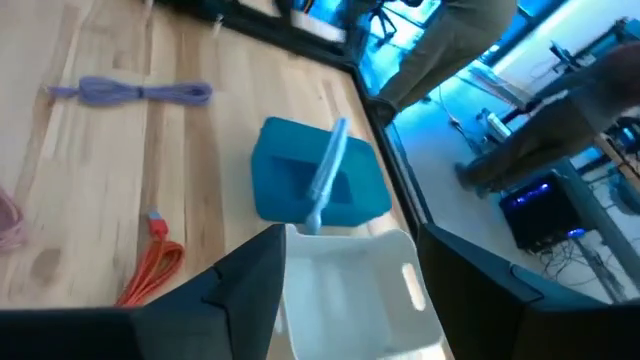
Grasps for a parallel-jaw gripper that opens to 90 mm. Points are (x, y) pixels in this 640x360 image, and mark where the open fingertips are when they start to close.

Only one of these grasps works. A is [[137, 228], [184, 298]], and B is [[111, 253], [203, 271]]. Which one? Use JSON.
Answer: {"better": "B", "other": "slips"}

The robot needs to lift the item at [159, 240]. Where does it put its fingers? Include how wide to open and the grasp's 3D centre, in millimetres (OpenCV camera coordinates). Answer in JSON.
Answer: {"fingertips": [[128, 254], [190, 268]], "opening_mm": 58, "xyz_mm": [-163, 80, 316]}

